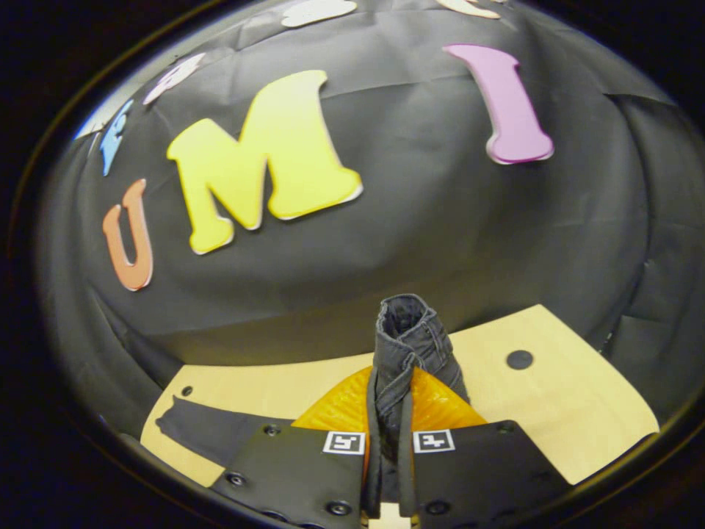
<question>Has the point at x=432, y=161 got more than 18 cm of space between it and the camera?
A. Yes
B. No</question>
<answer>A</answer>
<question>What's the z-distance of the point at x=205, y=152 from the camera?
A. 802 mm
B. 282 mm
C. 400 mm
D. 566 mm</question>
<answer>C</answer>
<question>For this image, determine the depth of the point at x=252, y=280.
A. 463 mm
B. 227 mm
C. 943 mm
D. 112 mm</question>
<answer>A</answer>
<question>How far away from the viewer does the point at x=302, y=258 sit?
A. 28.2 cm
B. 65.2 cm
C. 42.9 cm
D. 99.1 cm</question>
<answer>C</answer>
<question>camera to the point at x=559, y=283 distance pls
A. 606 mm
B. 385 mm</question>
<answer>B</answer>
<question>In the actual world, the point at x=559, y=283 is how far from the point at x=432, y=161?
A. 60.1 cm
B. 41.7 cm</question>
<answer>B</answer>
